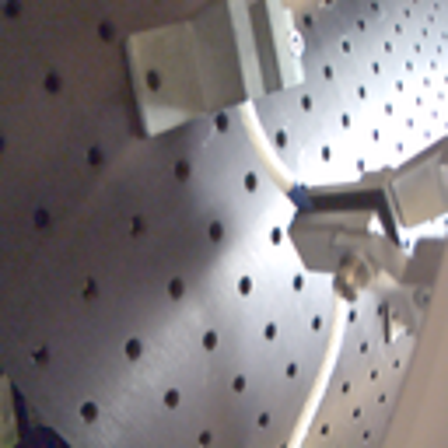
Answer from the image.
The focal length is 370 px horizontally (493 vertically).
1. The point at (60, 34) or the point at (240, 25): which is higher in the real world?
The point at (240, 25)
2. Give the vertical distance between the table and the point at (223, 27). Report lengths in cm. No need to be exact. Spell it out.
Two centimetres
